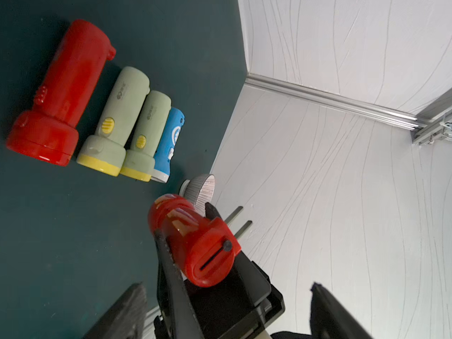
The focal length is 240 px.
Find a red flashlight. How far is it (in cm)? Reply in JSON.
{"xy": [43, 136], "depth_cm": 18.9}
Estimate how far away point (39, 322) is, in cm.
28.9
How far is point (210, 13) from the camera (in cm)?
45.3
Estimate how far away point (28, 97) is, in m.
0.20
